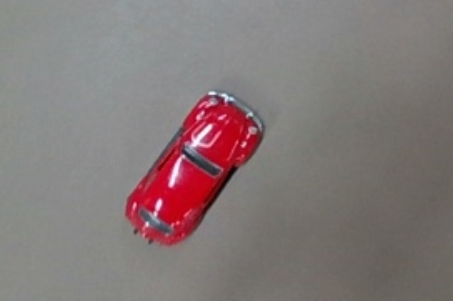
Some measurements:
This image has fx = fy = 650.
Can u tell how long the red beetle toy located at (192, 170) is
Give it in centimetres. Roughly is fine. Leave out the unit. 11
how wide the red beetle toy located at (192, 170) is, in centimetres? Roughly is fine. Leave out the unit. 4
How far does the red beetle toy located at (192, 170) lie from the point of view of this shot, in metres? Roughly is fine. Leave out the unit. 0.40
